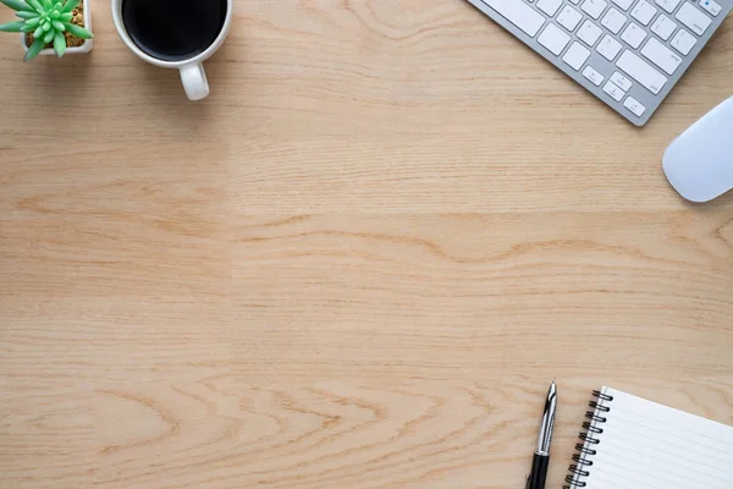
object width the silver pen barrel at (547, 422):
9 mm.
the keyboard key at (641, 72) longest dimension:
41 mm.
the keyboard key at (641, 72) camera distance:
859 mm.
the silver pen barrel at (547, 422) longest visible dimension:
59 mm.
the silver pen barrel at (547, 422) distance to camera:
863 mm.
